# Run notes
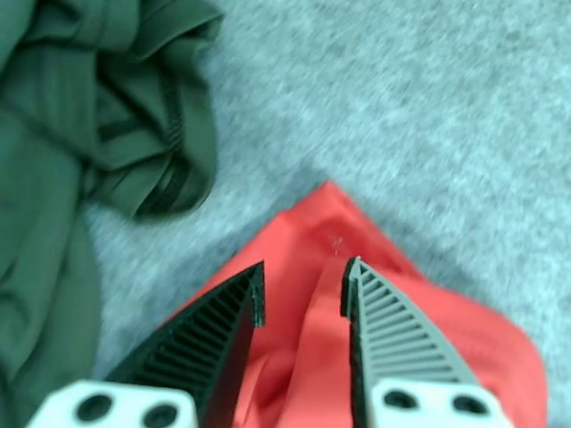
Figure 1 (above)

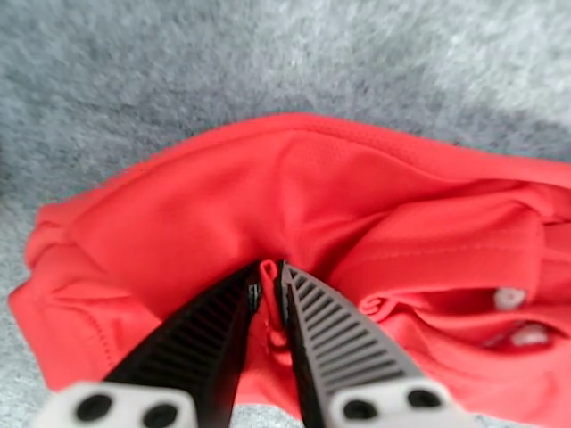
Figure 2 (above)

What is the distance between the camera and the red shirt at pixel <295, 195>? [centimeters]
11.9 centimetres
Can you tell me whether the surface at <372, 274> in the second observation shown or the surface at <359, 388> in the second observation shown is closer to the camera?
the surface at <359, 388> in the second observation shown
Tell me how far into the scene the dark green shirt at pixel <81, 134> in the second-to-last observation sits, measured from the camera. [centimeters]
13.4 centimetres
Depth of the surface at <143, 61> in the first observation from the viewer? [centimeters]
14.9 centimetres
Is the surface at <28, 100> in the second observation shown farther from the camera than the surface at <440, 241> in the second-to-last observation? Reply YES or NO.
NO
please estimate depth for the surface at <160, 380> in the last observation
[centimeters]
7.9 centimetres
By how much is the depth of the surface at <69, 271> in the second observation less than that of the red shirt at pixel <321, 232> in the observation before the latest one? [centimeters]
3.6 centimetres
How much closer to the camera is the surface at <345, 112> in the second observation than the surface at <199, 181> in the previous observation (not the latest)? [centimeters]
4.4 centimetres
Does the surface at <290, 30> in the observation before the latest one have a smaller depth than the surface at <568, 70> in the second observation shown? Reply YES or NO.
NO
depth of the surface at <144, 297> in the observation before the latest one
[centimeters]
16.1 centimetres
